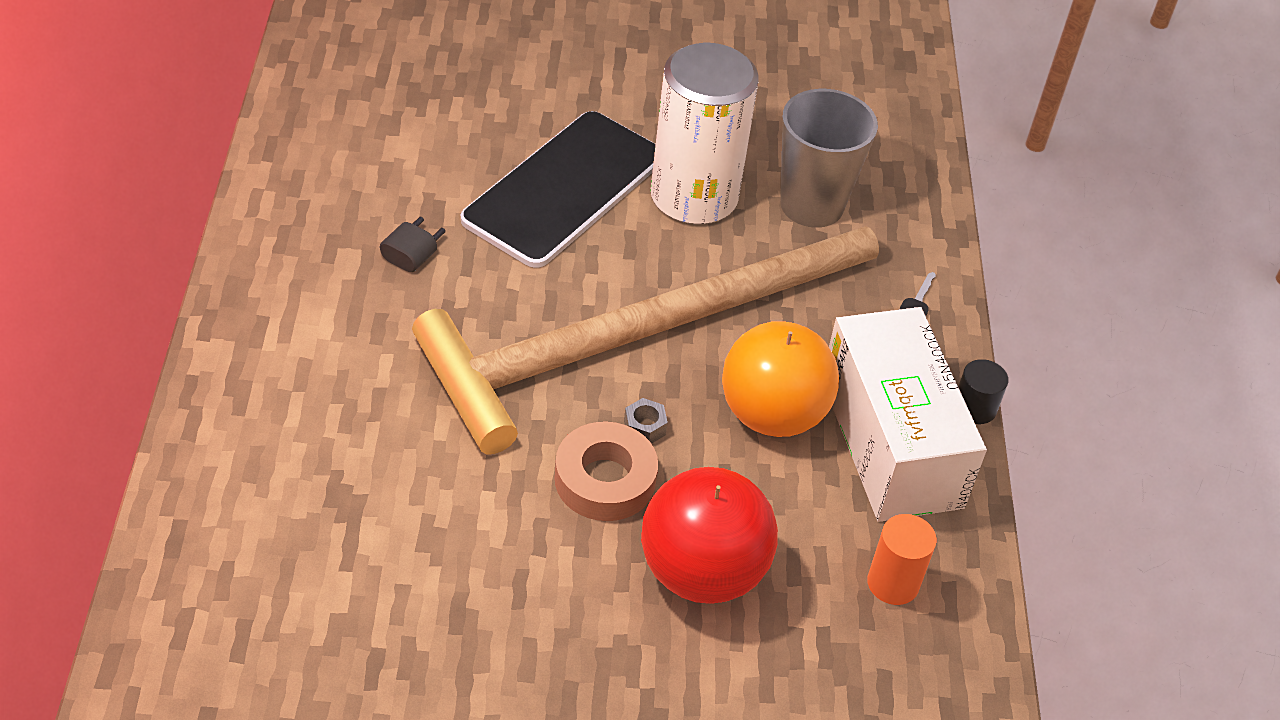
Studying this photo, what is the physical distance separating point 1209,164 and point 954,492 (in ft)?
4.764

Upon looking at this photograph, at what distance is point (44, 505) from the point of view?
1.336 m

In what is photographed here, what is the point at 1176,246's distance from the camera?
2230 millimetres

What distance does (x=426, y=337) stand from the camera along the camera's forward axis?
44.01 inches

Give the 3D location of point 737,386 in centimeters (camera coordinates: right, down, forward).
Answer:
(6.2, 1.7, 107.7)

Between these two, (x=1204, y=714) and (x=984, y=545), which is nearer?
(x=984, y=545)

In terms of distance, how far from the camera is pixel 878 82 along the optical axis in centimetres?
136.4

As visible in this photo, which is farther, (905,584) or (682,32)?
(682,32)

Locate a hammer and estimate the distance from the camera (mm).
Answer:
(612,330), 1133 mm

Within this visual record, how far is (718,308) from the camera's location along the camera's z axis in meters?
1.167

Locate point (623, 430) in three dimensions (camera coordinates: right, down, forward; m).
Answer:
(-0.011, 0.045, 1.082)

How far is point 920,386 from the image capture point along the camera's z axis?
1.068 meters

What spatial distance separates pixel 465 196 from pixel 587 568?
33.7 centimetres

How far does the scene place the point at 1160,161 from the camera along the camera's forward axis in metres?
2.340

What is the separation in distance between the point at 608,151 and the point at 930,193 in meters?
0.247

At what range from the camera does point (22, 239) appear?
1234 millimetres

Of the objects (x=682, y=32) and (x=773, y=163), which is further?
(x=682, y=32)

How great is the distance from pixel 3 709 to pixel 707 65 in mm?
717
